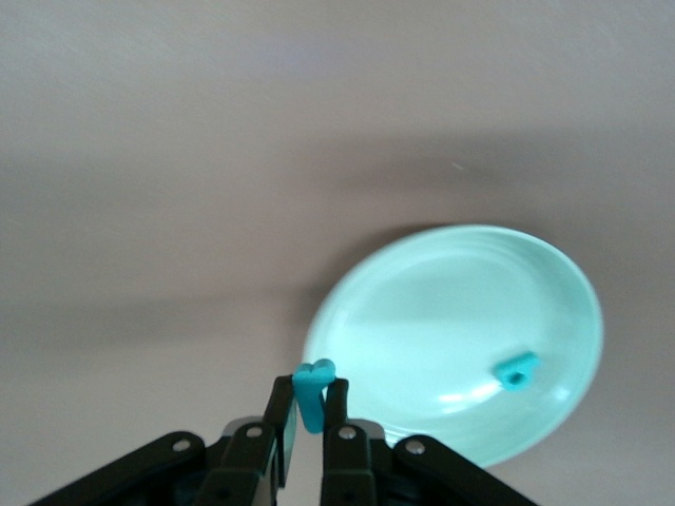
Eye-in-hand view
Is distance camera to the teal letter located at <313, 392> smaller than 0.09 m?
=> No
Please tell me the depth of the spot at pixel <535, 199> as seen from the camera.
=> 0.257 m
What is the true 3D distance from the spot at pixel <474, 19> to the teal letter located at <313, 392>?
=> 0.206 m
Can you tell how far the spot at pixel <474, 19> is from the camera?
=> 0.217 m
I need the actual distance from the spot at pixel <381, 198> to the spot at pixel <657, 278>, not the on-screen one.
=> 0.209 m
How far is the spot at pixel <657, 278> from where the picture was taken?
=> 0.286 m
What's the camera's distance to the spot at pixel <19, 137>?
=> 0.224 m
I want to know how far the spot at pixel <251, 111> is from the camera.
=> 0.227 m
